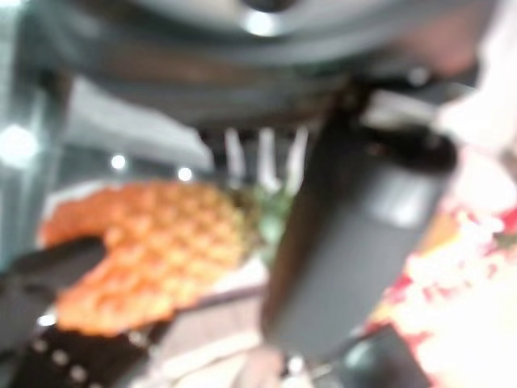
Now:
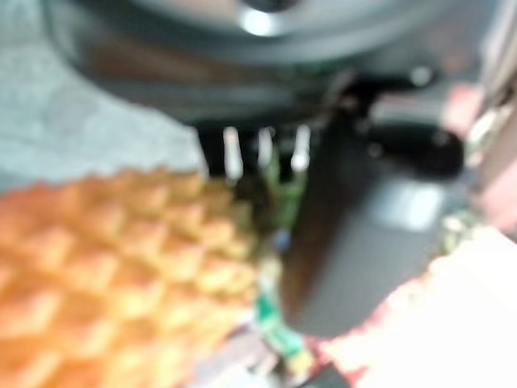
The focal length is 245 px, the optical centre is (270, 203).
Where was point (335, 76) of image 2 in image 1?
on the gripper
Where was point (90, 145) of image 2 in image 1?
hidden
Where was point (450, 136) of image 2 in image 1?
on the gripper
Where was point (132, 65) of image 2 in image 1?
on the gripper
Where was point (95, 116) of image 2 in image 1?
hidden
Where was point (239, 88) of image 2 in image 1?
on the gripper
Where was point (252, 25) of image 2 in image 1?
on the gripper
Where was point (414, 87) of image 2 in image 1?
on the gripper
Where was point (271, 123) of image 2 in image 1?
on the gripper
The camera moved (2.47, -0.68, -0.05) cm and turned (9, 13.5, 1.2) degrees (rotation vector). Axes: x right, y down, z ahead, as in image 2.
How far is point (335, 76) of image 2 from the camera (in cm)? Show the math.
Match in image 1: it moves with the camera, so can't triangulate
Depth by eye: about 4.7 cm
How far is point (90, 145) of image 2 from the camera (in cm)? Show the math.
Match in image 1: hidden, so can't triangulate
Depth by eye: about 47.9 cm
